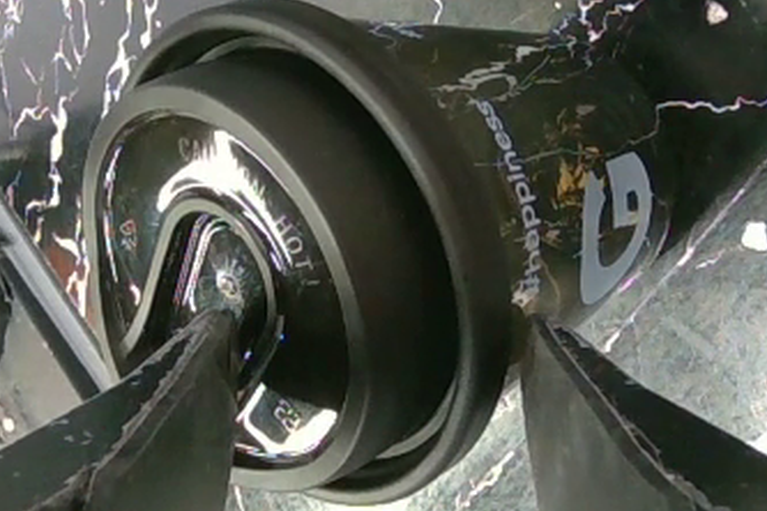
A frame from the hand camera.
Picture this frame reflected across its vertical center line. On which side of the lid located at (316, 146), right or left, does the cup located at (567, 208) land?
Left
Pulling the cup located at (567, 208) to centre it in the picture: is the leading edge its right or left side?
Left
